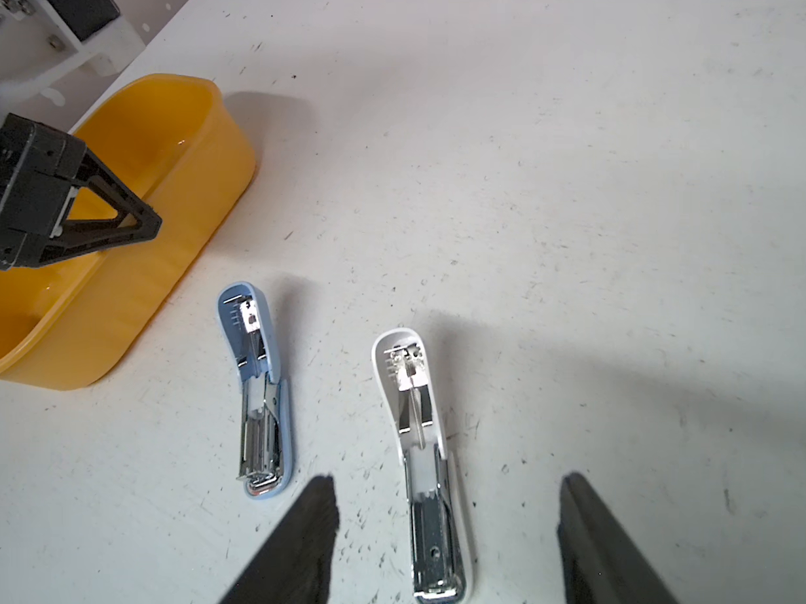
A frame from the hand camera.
(1) If we only count the gripper's forward direction, how far is the yellow tray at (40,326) from the fingertips? Report lengths in m. Reply in plain English.
Solution: 0.155m more.
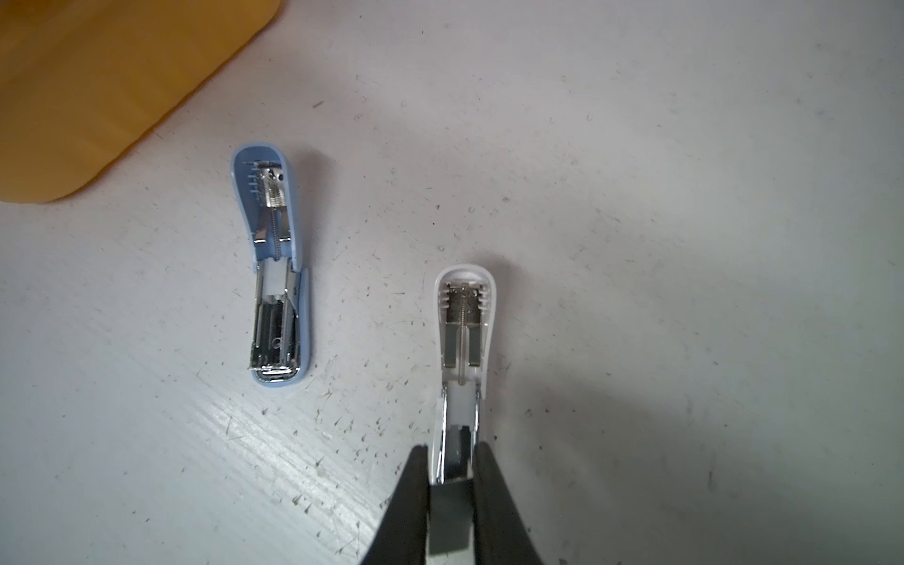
(2) If we only count the gripper's forward direction, how far is the blue stapler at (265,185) from the fingertips? Report lengths in m. Reply in plain English.
Solution: 0.101m more.
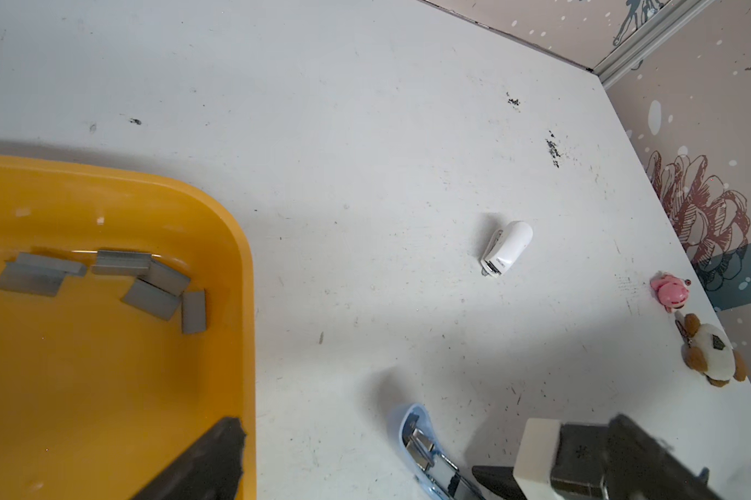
(3) If we only count the gripper's forward direction, how far is the yellow tray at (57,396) from the fingertips? Report lengths in m. Reply in plain English.
Solution: 0.068m more.
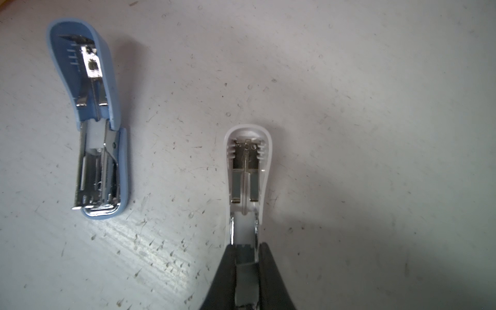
(4) If we only count the gripper's forward direction, how far is the blue stapler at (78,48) from the fingertips? Report lengths in m. Reply in plain English.
Solution: 0.063m more.
